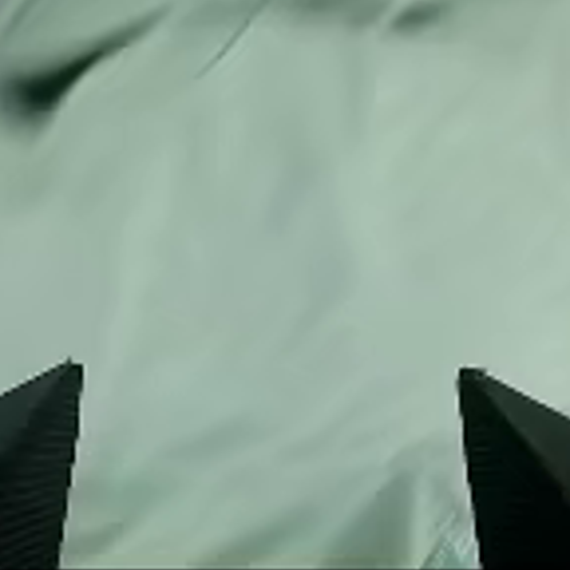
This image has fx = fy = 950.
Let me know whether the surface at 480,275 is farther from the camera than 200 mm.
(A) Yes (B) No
A
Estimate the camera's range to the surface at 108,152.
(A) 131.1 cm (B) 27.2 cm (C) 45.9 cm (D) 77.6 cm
B
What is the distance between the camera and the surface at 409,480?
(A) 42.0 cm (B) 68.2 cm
A
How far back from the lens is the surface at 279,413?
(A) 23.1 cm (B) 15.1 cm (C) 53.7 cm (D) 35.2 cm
D
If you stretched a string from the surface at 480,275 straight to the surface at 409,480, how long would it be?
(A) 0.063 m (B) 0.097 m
B
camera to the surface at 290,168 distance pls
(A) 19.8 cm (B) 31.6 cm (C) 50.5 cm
B
